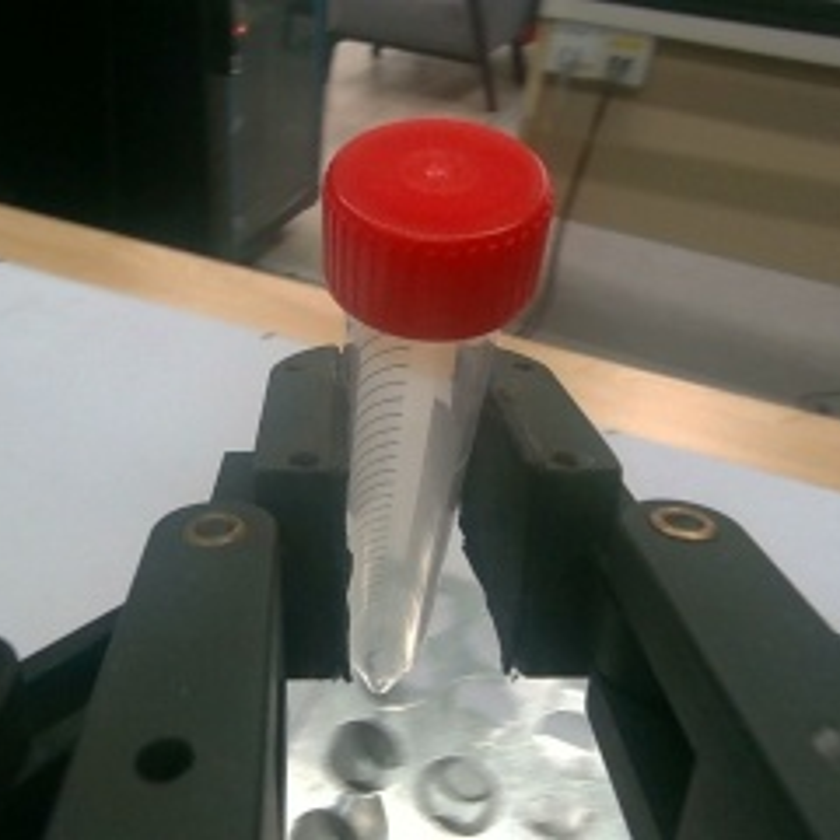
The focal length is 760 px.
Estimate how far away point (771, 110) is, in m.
1.23
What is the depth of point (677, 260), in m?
2.14
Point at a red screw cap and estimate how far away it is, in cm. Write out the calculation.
Location: (435, 183)
Opposite edges: (323, 229), (547, 229)
Apparent size = 547 - 323 = 224 px
Physical size: about 1.9 cm
Depth = focal length * physical size / apparent size = 760 * 1.9 / 224 = 6.4 cm
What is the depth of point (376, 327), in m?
0.07
